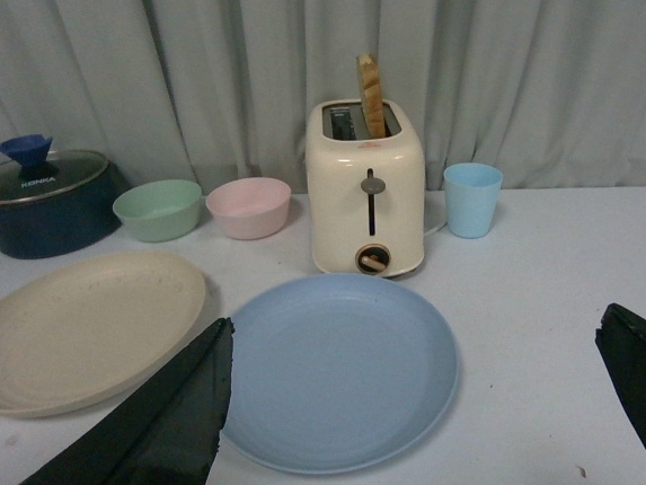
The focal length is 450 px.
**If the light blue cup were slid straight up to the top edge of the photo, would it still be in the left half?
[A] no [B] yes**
A

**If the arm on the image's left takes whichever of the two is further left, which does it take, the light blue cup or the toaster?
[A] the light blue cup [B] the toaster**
B

